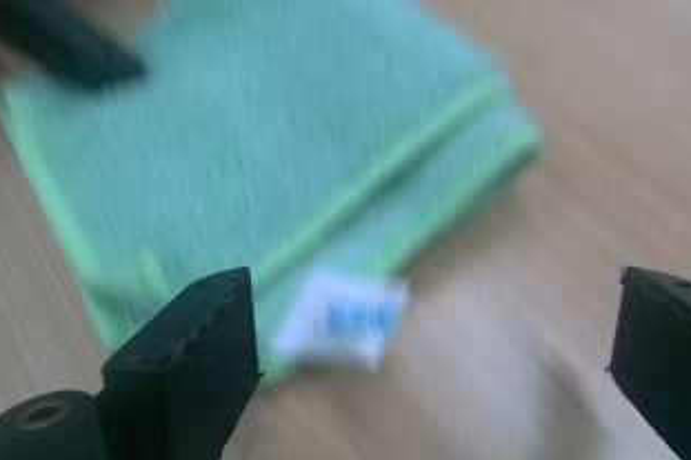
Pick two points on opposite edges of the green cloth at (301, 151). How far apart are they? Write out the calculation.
Real size ≈ 13.8 cm
Edge pixels: (69, 265), (493, 59)
Size in pixels = sqrt((493 - 69)^2 + (265 - 59)^2) = 471 px
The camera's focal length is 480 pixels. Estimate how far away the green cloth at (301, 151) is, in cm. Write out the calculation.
Depth = focal length * real size / size in pixels = 480 * 13.8 / 471 = 14.1 cm
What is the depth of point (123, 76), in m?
0.16
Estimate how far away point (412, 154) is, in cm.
14.0
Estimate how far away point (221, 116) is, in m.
0.15
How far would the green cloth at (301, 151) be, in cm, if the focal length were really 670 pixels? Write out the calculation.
Depth = focal length * real size / size in pixels = 670 * 13.8 / 471 = 19.6 cm
